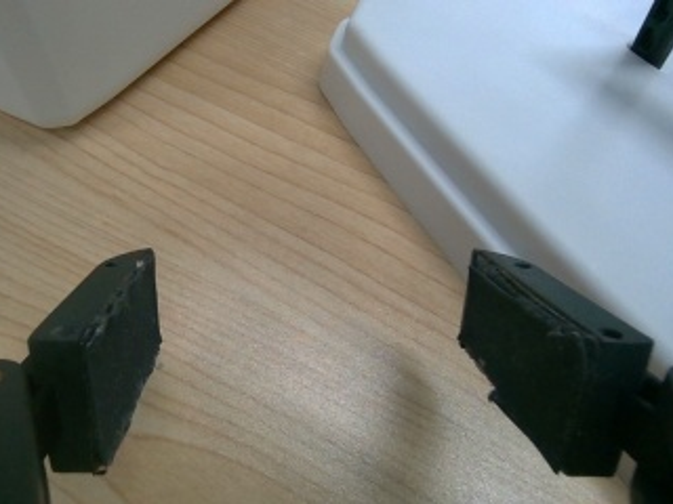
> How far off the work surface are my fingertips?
1.7 centimeters.
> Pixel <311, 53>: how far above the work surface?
0.0 centimeters.
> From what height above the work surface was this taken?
11.7 centimeters.
